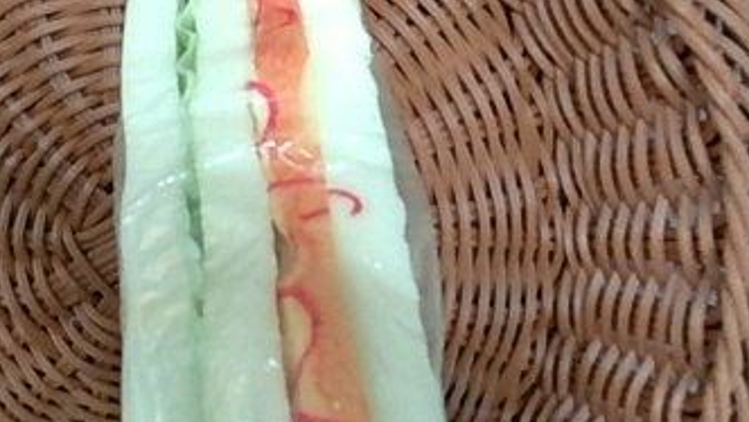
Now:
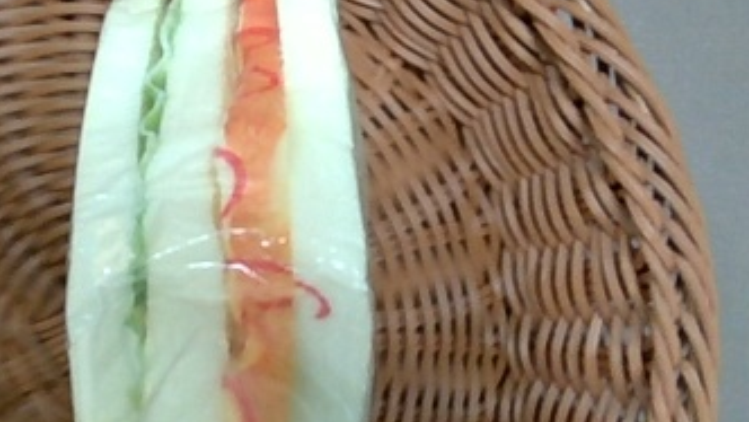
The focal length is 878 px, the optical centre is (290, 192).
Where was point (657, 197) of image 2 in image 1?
[728, 61]
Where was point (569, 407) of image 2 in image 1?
[633, 295]
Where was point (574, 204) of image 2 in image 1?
[636, 80]
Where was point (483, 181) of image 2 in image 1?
[536, 69]
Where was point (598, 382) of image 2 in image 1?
[665, 266]
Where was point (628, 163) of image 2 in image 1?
[697, 26]
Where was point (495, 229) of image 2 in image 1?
[548, 118]
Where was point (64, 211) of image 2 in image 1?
[103, 114]
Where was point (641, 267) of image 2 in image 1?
[712, 138]
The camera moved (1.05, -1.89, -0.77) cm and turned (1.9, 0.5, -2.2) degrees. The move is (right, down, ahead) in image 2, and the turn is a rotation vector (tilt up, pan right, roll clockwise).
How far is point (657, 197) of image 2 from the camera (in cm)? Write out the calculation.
Match in image 1: (728, 61)
Lens distortion: small
With the camera's turn undone = (728, 61) rotated by (-1.9, -0.5, 2.2) degrees = (721, 108)
Disparity in y = 108 − 197 = -89 px
Pixels from centre = 108 − 192 = -84 px
Depth = (focal length × move down − pixels from centre × move ahead) / disparity = (878 × (-1.89) − (-84) × (-0.77)) / (-89) = (-1659.42 − 64.68) / (-89) = -1724.1 / (-89) = 19.4 cm
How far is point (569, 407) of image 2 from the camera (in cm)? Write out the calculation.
Match in image 1: (633, 295)
Lens distortion: small
With the camera's turn undone = (633, 295) rotated by (-1.9, -0.5, 2.2) degrees = (621, 337)
Disparity in y = 337 − 407 = -70 px
Pixels from centre = 337 − 192 = 145 px
Depth = (focal length × move down − pixels from centre × move ahead) / disparity = (878 × (-1.89) − 145 × (-0.77)) / (-70) = (-1659.42 − (-111.65)) / (-70) = -1547.77 / (-70) = 22.1 cm
